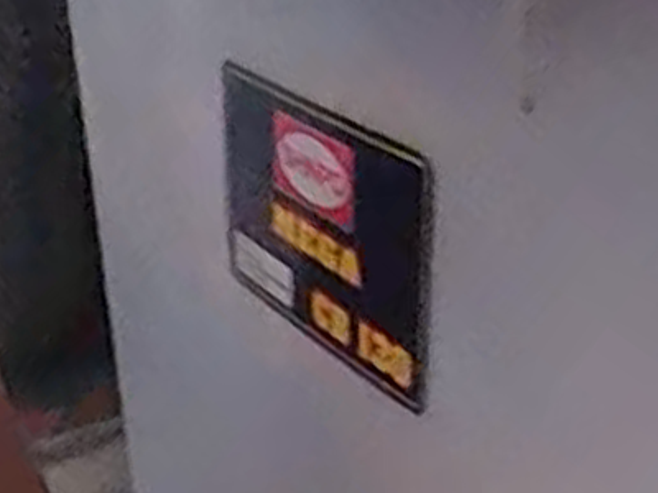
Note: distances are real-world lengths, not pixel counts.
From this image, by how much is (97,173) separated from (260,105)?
0.171 meters

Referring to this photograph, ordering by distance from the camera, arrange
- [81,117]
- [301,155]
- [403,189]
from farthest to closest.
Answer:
[81,117] → [301,155] → [403,189]

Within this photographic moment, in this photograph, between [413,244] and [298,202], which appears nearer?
[413,244]

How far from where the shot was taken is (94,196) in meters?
0.483

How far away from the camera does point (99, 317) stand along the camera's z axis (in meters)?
0.514

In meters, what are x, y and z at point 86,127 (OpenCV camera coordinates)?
(-0.097, -0.048, 0.474)

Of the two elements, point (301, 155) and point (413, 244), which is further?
point (301, 155)

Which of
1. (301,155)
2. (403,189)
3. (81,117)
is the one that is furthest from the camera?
(81,117)

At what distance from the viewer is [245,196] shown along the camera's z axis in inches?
13.46

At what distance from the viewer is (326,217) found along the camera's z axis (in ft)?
0.999

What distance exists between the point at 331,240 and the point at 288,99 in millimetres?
39

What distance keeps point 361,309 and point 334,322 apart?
0.015 metres

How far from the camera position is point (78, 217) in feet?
1.642

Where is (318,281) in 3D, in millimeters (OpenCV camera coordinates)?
(-3, 9, 315)

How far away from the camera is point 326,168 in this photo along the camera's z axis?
299 millimetres

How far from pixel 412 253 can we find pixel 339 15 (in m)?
0.062

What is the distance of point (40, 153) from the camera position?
1.653ft

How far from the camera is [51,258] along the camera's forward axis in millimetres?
516

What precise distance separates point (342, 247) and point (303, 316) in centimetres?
3.4

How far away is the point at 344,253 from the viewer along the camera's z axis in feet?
0.987

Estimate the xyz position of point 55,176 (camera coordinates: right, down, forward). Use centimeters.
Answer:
(-11.5, -3.0, 50.2)

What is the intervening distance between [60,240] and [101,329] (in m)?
0.042

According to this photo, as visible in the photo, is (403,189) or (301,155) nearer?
(403,189)
